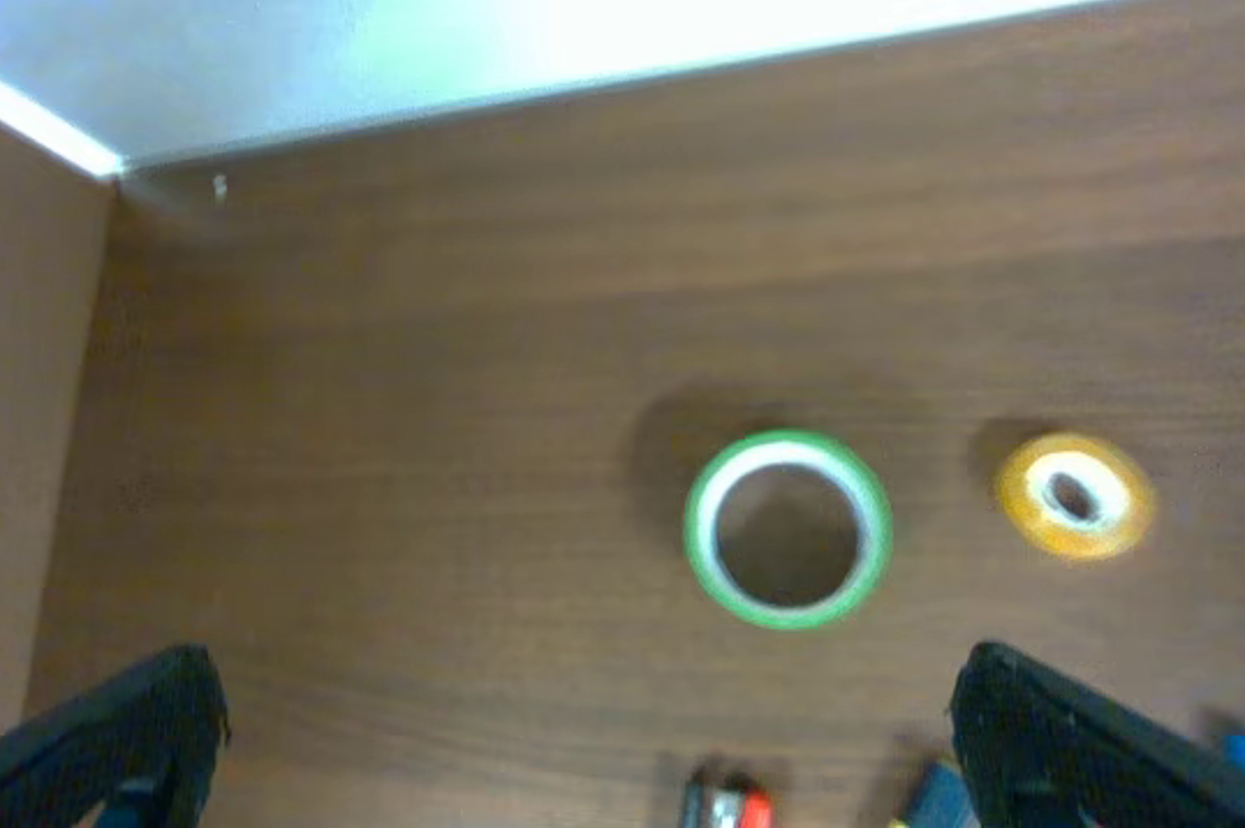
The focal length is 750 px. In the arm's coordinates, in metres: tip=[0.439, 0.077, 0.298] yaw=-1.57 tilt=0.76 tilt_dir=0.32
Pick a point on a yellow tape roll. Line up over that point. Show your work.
Yellow tape roll: at (1077, 500)
Going straight down, the gripper lands at: (767, 631)
Offset right in the picture ≈ 0.148 m
Offset up in the picture ≈ 0.062 m
Picture right, in the arm's axes = (cos(yaw), sin(yaw)) = (cos(-1.57), sin(-1.57)) = (0.001, -1.000)
Picture up, in the arm's axes = (-sin(yaw), cos(yaw)) = (1.000, 0.001)
Move = offset right × picture right + offset up × picture up = 0.148 × (0.001, -1.000) + 0.062 × (1.000, 0.001) = (0.062, -0.148) m
Goal = tip + move = (0.439, 0.077) + (0.062, -0.148) = (0.501, -0.071) m
Length of the move = √(0.062² + (-0.148)²) = 0.160 m
Lined up before the move (within 0.02 m)? 0.160 ≥ 0.02, so no
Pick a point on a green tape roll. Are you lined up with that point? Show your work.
Green tape roll: at (790, 447)
Going straight down, the gripper lands at: (767, 631)
Offset right in the picture ≈ 0.017 m
Offset up in the picture ≈ 0.085 m
Picture right, in the arm's axes = (cos(yaw), sin(yaw)) = (cos(-1.57), sin(-1.57)) = (0.001, -1.000)
Picture up, in the arm's axes = (-sin(yaw), cos(yaw)) = (1.000, 0.001)
Move = offset right × picture right + offset up × picture up = 0.017 × (0.001, -1.000) + 0.085 × (1.000, 0.001) = (0.085, -0.017) m
Goal = tip + move = (0.439, 0.077) + (0.085, -0.017) = (0.524, 0.060) m
Length of the move = √(0.085² + (-0.017)²) = 0.087 m
Lined up (within 0.02 m)? 0.087 ≥ 0.02, so no
